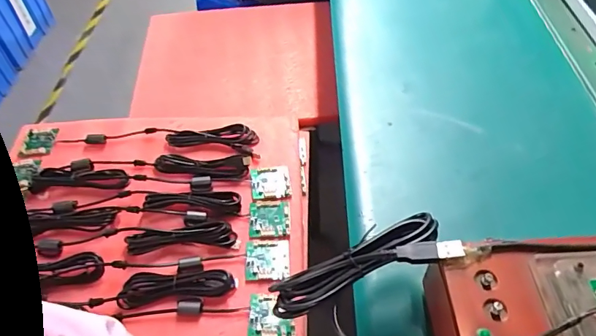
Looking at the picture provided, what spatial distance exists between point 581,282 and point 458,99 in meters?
0.316

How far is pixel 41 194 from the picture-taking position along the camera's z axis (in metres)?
0.686

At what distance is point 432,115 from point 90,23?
84.71 inches

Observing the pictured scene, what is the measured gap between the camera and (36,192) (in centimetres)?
68.5

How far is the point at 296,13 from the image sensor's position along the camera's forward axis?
1192 mm

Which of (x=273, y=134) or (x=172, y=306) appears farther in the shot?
(x=273, y=134)

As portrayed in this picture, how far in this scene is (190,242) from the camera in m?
0.616

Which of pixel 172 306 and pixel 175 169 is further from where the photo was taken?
pixel 175 169

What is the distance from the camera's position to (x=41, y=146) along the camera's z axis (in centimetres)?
75.1

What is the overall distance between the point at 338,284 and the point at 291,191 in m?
0.347

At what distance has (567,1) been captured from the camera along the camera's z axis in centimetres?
66.3

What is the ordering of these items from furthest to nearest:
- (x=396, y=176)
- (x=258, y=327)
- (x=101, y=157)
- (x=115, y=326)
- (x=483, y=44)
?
1. (x=101, y=157)
2. (x=483, y=44)
3. (x=258, y=327)
4. (x=396, y=176)
5. (x=115, y=326)

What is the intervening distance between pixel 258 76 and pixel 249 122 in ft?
0.912

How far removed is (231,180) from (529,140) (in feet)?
1.372

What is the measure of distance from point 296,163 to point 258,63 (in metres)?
0.420

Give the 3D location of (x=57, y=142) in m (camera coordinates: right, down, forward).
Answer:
(-0.413, -0.043, 0.750)

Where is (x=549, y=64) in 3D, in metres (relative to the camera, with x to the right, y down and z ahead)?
(0.341, -0.140, 0.592)

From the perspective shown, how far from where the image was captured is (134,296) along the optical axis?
22.29 inches

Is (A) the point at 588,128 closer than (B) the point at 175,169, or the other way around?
(A) the point at 588,128

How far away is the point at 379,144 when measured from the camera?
51.2cm

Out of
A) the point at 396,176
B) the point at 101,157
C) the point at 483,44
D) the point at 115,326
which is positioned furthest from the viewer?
the point at 101,157

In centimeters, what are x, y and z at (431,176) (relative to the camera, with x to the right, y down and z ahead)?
(14.8, 0.9, 48.4)

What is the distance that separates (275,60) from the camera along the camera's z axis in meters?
1.052
